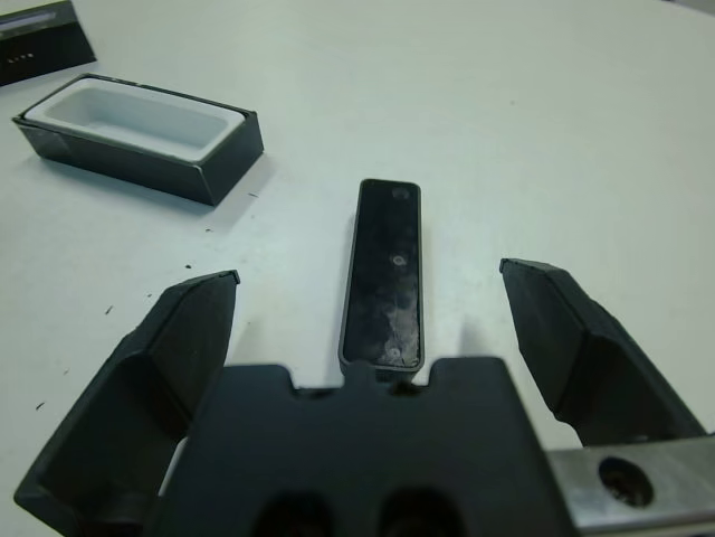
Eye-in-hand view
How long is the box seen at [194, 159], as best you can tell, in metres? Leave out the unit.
0.110

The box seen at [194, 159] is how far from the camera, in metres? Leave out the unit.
0.139

